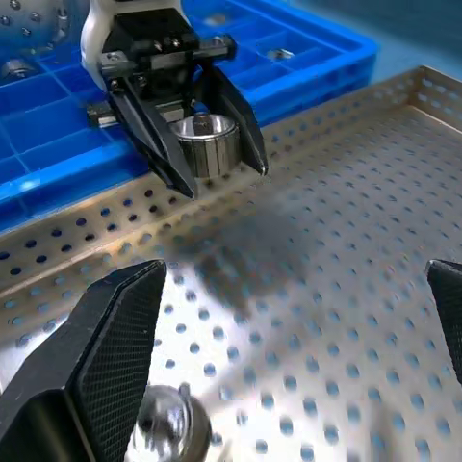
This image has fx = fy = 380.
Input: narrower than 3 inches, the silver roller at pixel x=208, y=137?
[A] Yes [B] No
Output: A
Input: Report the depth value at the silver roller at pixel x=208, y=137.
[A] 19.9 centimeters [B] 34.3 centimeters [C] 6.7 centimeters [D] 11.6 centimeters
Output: A
